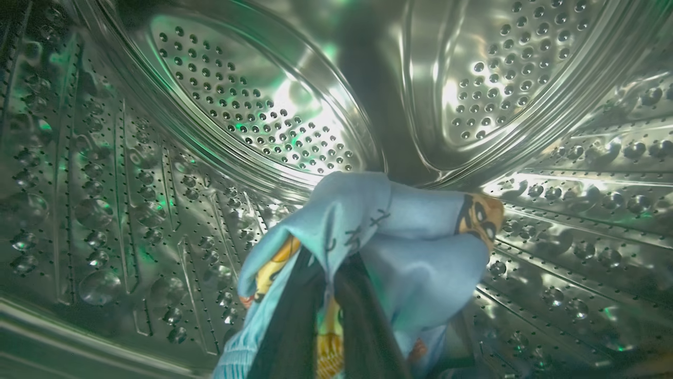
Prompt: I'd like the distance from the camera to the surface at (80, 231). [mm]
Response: 173

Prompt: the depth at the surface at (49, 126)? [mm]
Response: 175

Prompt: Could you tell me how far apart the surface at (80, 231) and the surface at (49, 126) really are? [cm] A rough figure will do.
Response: 8

